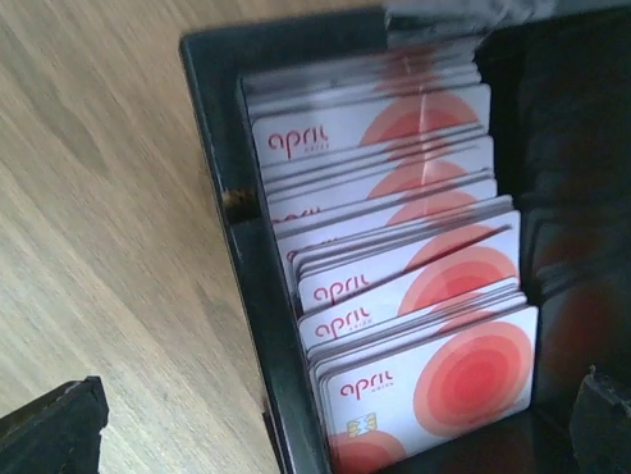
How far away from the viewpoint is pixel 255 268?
11.4 cm

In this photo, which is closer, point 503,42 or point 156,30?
point 503,42

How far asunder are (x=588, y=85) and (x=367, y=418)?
0.424ft

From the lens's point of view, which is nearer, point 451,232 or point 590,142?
point 590,142

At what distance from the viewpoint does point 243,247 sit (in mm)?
113

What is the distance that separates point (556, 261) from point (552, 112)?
51mm

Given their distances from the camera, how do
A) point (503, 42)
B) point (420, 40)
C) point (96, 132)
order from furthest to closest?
point (96, 132), point (503, 42), point (420, 40)

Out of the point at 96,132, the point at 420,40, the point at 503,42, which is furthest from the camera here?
the point at 96,132

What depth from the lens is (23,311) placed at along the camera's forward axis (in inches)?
6.54

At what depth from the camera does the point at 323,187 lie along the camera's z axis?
0.160 m

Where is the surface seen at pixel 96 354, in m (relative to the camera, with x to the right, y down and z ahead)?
(-0.074, 0.040, 0.173)

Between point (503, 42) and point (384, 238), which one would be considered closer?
point (503, 42)

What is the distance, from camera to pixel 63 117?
0.162 m

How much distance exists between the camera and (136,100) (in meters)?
0.167

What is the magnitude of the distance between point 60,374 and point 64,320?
0.019 meters

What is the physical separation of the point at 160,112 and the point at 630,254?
0.153 metres

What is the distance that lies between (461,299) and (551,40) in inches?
3.51

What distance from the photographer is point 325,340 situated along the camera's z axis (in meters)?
0.167

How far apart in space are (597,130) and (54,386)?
7.51 inches

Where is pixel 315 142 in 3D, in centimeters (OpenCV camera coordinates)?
(0.0, -3.0, 15.8)

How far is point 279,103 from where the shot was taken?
153 millimetres

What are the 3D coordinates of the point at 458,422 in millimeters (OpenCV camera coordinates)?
(55, 71, 191)

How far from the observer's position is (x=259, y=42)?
10.8 cm
